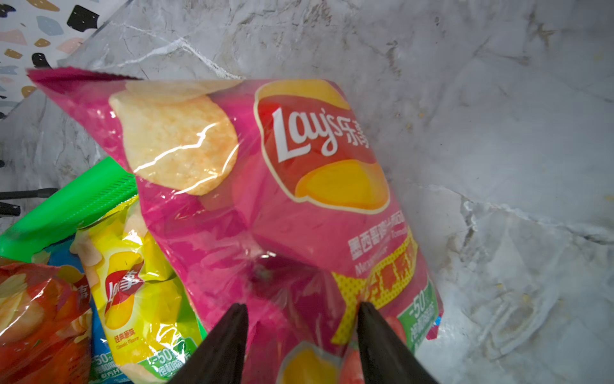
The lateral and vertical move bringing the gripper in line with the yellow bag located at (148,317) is 14.6 cm to the left and 10.1 cm down.
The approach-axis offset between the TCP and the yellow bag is 6.7 cm.
